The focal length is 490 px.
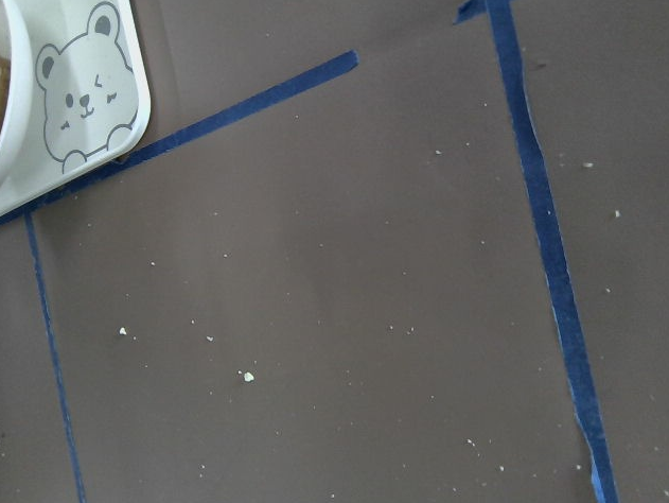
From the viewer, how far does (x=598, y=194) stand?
208 mm

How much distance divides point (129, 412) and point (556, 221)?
324 mm

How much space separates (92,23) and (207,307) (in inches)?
8.82

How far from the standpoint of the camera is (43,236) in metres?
0.408

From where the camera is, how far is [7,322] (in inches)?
17.53

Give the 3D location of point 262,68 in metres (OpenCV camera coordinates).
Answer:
(-0.042, -0.107, 0.287)

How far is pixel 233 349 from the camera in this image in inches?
12.41

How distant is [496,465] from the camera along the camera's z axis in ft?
0.780

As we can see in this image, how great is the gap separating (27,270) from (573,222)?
427mm

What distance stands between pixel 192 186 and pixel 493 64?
19.7 centimetres

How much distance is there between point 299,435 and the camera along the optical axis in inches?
11.60

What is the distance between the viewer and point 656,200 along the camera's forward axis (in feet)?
0.648

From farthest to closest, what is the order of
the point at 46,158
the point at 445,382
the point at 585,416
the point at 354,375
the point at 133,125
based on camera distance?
the point at 46,158 > the point at 133,125 > the point at 354,375 > the point at 445,382 > the point at 585,416

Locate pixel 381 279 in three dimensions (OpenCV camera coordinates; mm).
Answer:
(25, 15, 260)

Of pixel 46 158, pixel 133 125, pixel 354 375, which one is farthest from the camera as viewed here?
pixel 46 158

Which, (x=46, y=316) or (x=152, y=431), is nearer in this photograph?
(x=152, y=431)

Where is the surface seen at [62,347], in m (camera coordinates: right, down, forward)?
(-0.226, 0.080, 0.407)

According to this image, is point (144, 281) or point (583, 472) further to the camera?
point (144, 281)

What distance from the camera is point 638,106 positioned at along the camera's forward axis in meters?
0.198

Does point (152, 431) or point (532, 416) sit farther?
point (152, 431)

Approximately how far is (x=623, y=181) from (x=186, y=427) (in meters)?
0.303

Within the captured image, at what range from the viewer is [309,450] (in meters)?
0.292

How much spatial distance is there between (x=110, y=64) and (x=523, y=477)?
365mm
